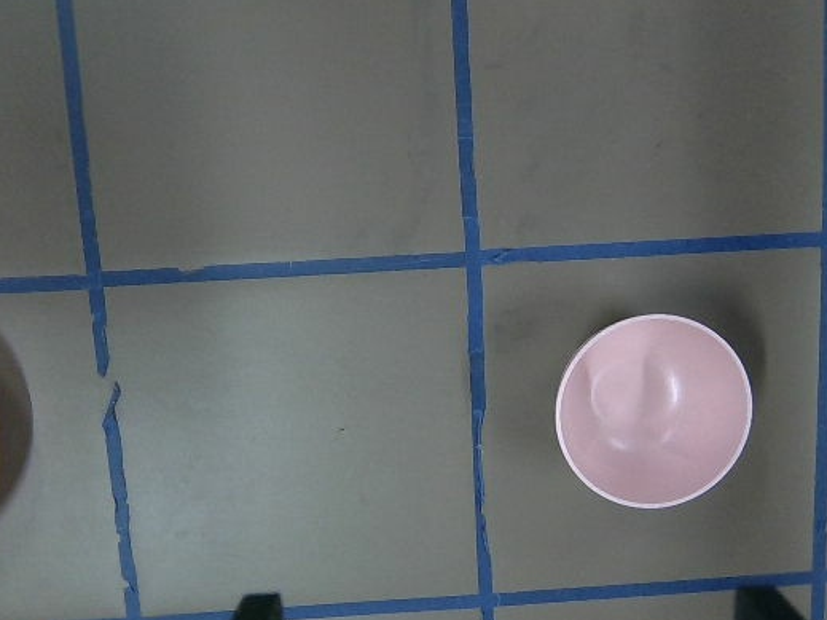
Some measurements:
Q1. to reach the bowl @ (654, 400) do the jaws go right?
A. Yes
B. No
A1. A.

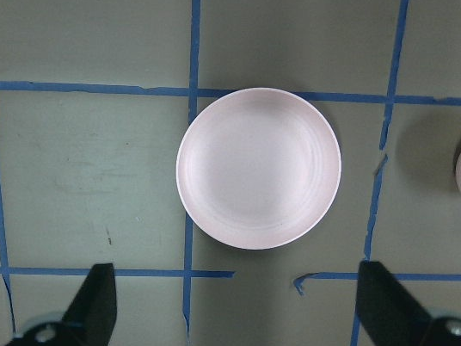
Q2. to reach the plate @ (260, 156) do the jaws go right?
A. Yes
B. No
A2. A.

